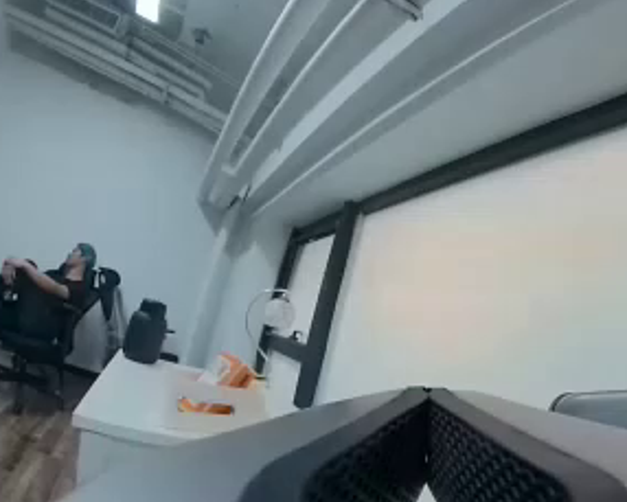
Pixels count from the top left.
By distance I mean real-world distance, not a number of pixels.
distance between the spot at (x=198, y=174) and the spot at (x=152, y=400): 10.3 ft
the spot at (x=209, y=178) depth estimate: 9.4 ft
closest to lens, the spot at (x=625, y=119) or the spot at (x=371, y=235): the spot at (x=625, y=119)
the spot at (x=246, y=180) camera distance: 8.6 ft
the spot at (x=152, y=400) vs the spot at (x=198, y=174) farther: the spot at (x=198, y=174)
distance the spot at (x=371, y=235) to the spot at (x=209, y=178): 5.6 ft
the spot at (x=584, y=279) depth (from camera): 2.1 ft
